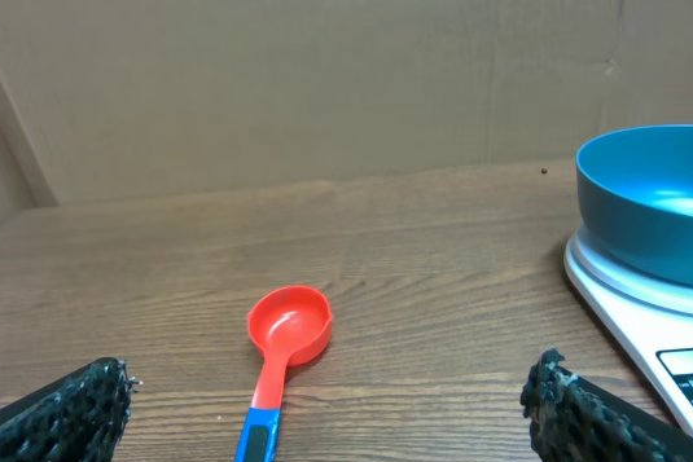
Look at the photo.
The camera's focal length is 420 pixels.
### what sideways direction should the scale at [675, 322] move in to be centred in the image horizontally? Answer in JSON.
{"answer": "left"}

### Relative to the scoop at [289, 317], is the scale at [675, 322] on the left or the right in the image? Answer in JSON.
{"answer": "right"}

